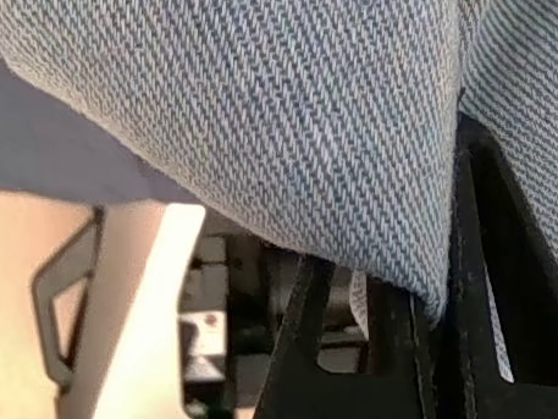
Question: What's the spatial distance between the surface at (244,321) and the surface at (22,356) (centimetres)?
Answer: 54.3 cm

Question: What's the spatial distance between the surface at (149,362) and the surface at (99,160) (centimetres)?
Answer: 50.5 cm

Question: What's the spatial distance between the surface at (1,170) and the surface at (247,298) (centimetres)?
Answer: 50.5 cm

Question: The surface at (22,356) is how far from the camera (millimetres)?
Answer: 1222 mm

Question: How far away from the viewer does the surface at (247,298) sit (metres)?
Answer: 0.804 m

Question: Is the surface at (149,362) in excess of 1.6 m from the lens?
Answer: No

